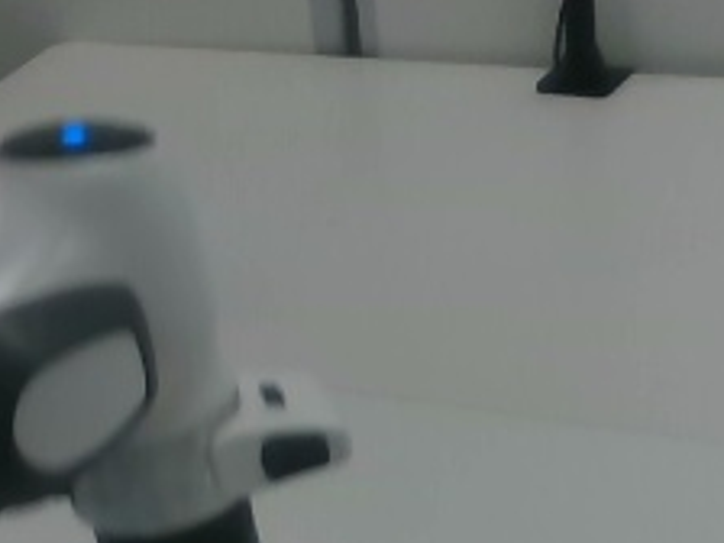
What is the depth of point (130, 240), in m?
0.80
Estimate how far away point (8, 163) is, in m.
0.79
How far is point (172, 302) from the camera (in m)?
0.82
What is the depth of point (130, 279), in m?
0.81
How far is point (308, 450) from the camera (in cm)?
88.0
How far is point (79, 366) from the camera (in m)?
0.77
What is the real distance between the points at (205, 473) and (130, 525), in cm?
4.1
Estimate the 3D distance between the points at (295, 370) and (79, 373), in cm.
16.7
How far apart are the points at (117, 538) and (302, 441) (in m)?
0.10
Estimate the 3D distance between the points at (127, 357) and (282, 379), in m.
0.13
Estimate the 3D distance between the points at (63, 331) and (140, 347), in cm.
4.6
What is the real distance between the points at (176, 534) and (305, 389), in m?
0.09
